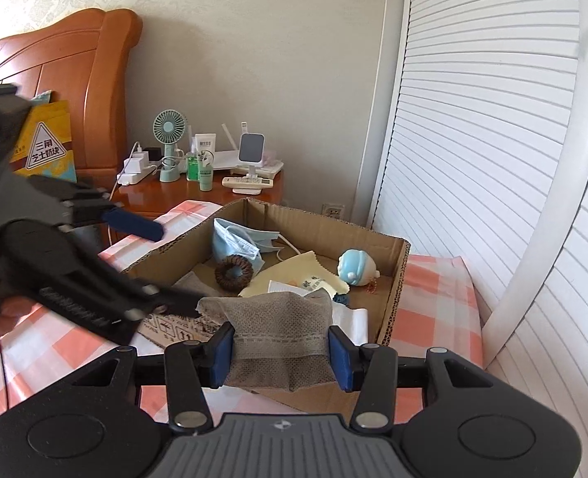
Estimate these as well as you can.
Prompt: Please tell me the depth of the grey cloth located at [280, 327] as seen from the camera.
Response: about 5.3 inches

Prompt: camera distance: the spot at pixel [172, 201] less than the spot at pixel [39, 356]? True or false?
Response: false

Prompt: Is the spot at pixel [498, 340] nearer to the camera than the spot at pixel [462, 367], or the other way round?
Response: the spot at pixel [462, 367]

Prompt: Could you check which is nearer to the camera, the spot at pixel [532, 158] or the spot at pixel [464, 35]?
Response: the spot at pixel [532, 158]

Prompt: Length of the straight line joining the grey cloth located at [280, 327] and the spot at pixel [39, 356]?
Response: about 12.6 inches

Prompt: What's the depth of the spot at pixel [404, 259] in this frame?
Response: about 13.9 inches

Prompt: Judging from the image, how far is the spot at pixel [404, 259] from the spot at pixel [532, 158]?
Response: about 9.8 inches

